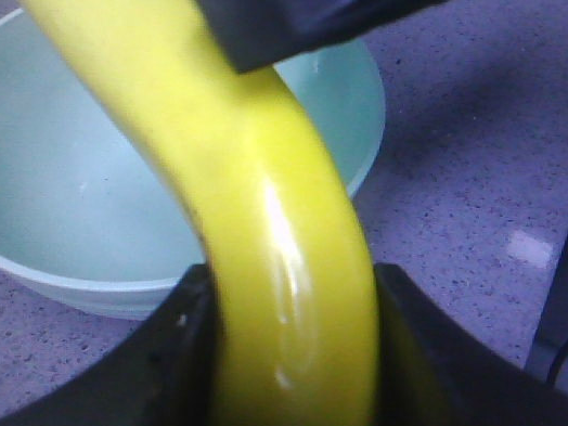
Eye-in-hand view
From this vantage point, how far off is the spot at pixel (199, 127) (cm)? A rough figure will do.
Roughly 11 centimeters from the viewpoint.
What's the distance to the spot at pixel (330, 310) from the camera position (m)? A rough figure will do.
Close to 0.10 meters.
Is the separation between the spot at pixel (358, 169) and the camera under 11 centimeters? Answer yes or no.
No
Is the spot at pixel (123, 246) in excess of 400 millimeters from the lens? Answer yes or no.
No
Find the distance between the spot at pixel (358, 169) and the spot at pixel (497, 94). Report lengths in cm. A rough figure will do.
22 centimeters
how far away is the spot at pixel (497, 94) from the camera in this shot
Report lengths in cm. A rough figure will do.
Around 39 centimeters.
